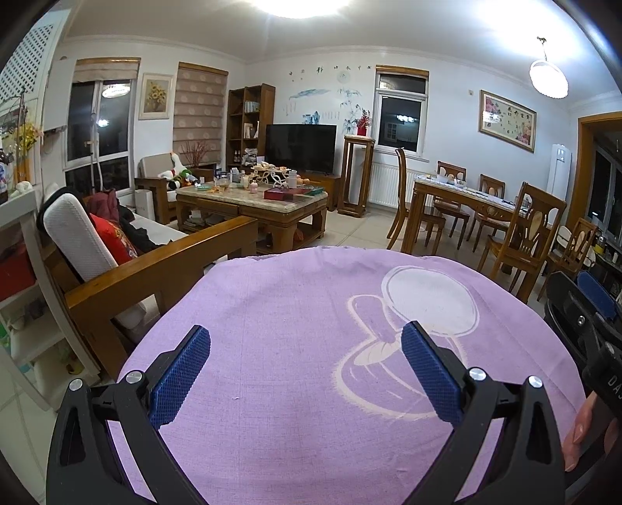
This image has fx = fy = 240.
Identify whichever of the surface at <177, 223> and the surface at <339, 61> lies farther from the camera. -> I'd go with the surface at <339, 61>.
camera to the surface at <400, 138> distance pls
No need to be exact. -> It's 11 ft away.
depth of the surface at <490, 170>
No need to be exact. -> 9 ft, roughly.
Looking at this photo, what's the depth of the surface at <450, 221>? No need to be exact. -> The surface at <450, 221> sits about 11 ft away.
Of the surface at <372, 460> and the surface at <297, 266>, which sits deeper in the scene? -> The surface at <297, 266> is further away.
